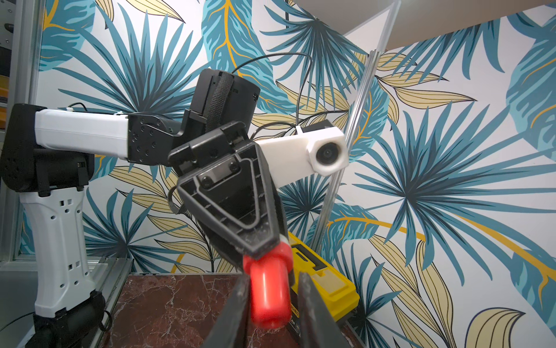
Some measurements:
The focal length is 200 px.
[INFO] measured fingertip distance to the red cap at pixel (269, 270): 1.0 cm
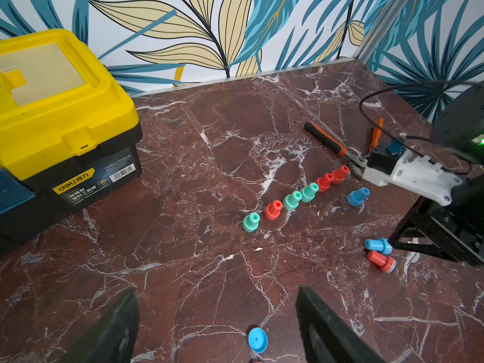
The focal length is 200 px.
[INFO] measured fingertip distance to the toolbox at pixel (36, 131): 24.0 cm
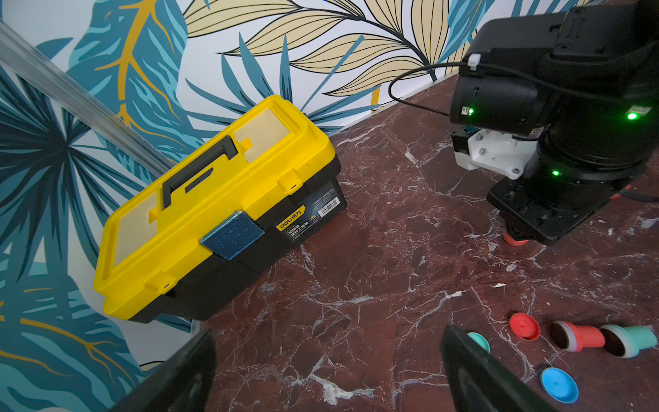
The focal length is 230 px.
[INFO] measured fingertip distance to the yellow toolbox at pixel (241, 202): 24.3 cm
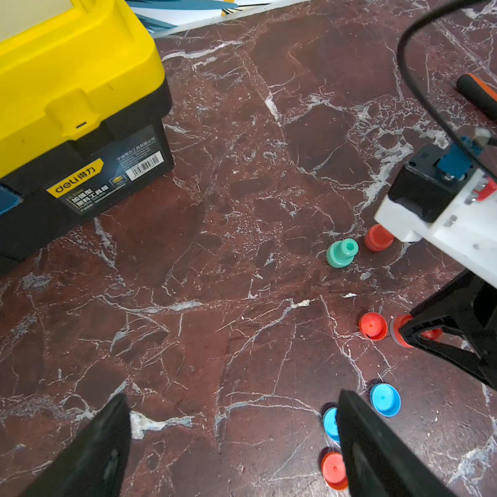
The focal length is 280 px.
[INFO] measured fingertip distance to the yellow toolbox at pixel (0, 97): 21.6 cm
